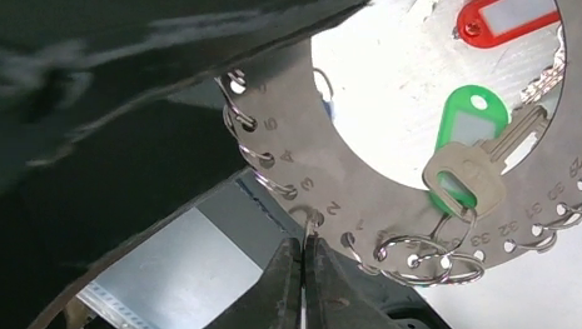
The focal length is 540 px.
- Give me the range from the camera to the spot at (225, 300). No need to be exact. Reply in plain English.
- The camera is 53 centimetres from the spot at (225, 300).
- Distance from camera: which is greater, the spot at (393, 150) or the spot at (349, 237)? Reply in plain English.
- Farther: the spot at (393, 150)
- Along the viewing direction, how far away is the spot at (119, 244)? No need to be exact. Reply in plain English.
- Its depth is about 16 centimetres.
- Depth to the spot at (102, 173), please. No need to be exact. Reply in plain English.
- Approximately 17 centimetres.
